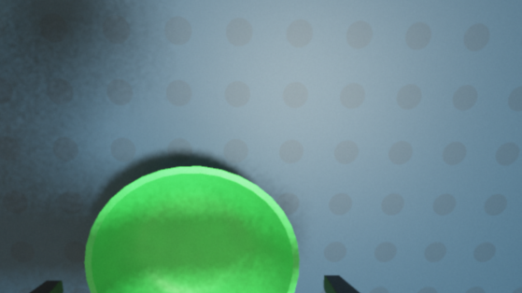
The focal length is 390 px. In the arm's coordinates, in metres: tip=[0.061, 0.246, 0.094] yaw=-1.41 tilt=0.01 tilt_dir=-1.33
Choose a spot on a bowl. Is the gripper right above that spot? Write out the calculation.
Bowl: pixel (191, 261)
Where the gripper would land: (197, 235)
Offset right in the image ≈ -0.004 m
Offset up in the image ≈ -0.016 m
Image right, in the arm's axes = (cos(yaw), sin(yaw)) = (cos(-1.41), sin(-1.41)) = (0.160, -0.987)
Image up, in the arm's axes = (-sin(yaw), cos(yaw)) = (0.987, 0.160)
Move = offset right · image right + offset up · image up = -0.004 · (0.160, -0.987) + (-0.016) · (0.987, 0.160) = (-0.016, 0.001) m
New position = tip + move = (0.061, 0.246) + (-0.016, 0.001) = (0.045, 0.247) m
Distance to move = √((-0.016)² + 0.001²) = 0.016 m
Lined up (within 0.02 m)? 0.016 < 0.02, so yes
